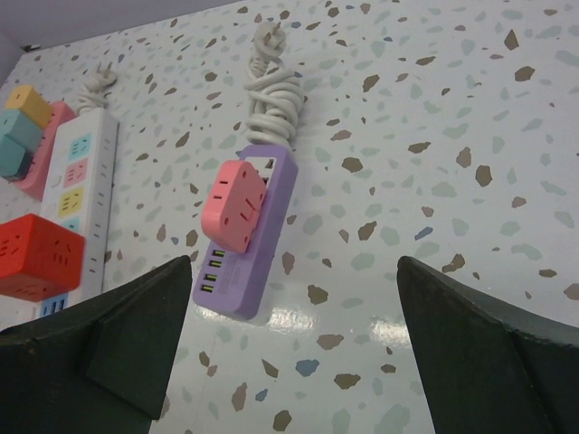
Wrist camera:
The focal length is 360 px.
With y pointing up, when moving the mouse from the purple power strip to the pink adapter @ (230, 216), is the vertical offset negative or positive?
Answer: positive
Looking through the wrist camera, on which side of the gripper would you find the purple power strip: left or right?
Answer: left
